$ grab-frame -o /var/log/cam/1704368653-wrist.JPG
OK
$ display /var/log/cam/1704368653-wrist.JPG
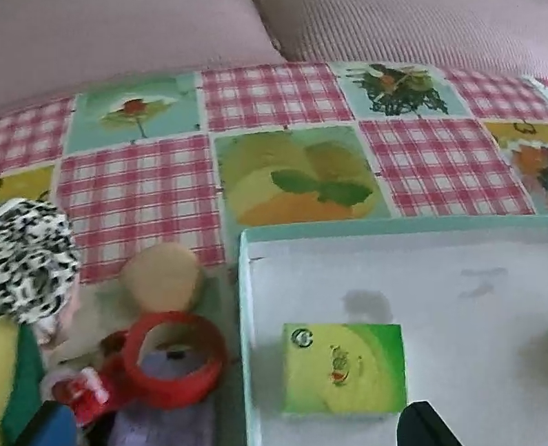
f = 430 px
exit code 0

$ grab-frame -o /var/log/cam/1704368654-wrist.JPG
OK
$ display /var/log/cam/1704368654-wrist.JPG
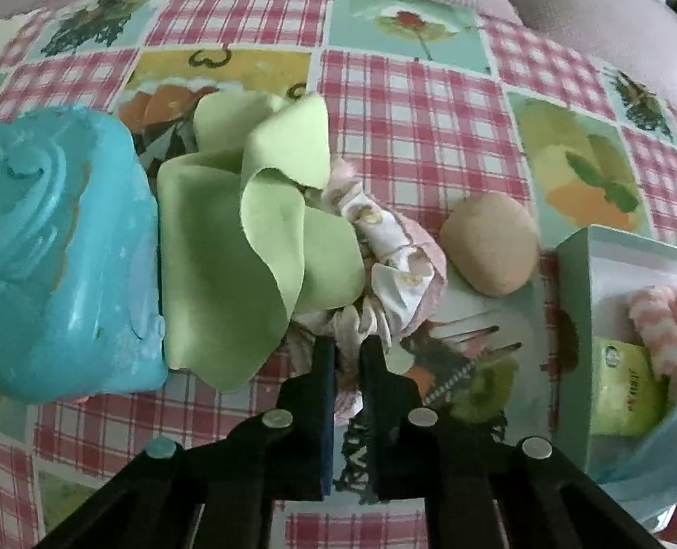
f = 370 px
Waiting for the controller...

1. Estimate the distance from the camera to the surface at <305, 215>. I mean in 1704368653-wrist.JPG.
0.283 m.
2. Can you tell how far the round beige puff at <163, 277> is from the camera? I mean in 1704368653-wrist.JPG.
0.234 m.
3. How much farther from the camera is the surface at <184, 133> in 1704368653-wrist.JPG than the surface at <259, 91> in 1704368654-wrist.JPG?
0.145 m.
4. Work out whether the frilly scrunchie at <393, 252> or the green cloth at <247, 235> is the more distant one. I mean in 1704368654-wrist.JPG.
The frilly scrunchie.
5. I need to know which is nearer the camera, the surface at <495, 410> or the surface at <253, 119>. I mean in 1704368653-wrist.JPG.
The surface at <495, 410>.
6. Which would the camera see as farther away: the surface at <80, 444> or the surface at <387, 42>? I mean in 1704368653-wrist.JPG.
The surface at <387, 42>.
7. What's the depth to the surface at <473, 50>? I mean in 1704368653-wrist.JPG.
0.461 m.
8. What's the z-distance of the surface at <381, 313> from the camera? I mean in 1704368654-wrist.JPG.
0.124 m.
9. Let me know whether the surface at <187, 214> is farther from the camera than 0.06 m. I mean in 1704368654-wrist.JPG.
Yes.
